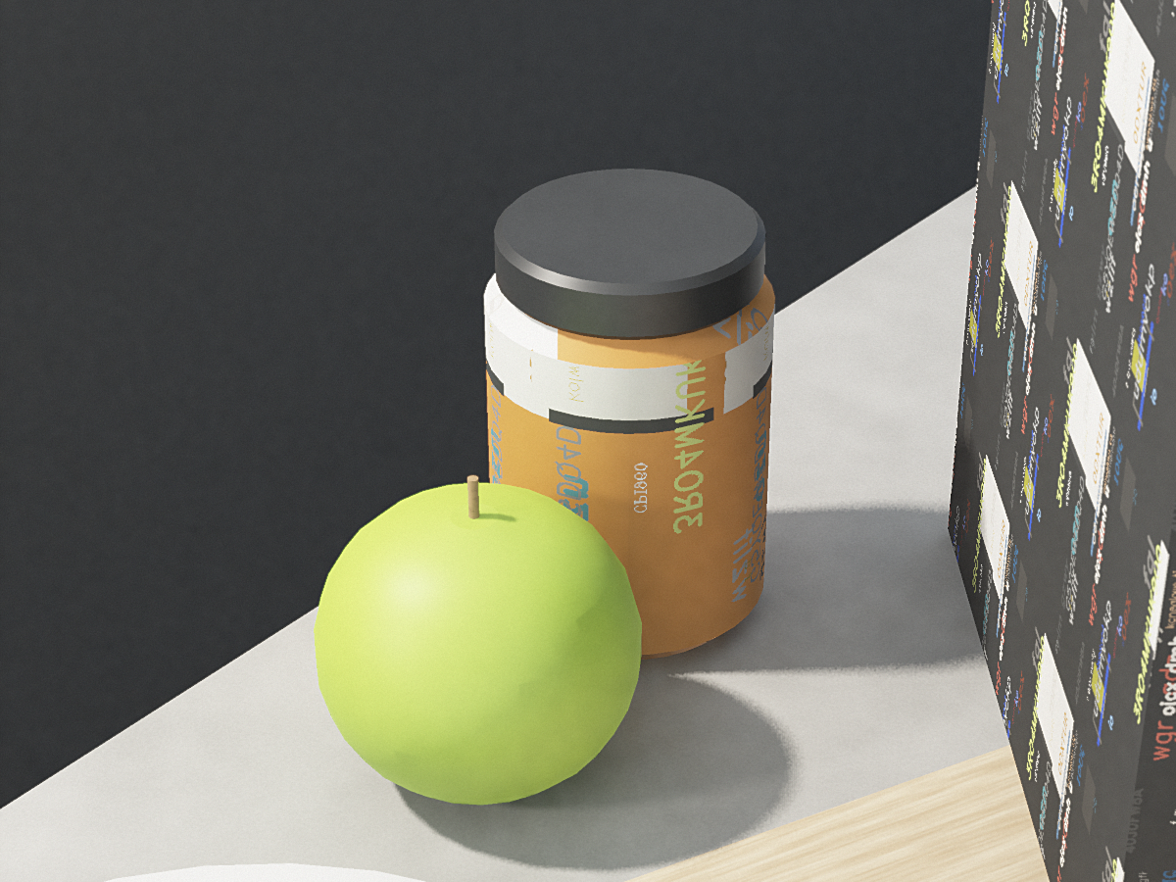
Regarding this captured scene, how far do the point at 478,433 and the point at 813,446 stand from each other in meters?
0.391

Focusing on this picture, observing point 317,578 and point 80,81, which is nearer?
point 80,81

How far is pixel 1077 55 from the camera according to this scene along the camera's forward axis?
0.519 m

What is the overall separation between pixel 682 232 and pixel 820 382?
166 millimetres

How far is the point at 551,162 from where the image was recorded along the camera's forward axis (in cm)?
107.8

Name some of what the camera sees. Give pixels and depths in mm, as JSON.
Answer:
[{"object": "jar", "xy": [640, 383], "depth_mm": 591}]

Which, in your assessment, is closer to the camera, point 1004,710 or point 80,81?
point 1004,710

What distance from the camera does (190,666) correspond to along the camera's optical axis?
1.001 m

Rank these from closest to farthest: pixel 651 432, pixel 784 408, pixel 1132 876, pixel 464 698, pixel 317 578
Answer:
pixel 1132 876 < pixel 464 698 < pixel 651 432 < pixel 784 408 < pixel 317 578

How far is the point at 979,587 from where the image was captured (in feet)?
2.113

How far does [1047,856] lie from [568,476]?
0.472ft

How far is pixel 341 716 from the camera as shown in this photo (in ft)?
1.871

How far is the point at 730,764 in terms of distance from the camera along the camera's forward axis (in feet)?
1.982

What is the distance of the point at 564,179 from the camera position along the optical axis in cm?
62.9

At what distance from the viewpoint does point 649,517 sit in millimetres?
611

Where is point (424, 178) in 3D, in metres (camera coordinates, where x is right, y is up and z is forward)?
(-0.066, 0.106, 1.014)

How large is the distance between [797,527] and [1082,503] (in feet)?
0.571

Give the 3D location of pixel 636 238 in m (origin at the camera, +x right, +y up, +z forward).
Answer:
(0.012, 0.049, 0.602)
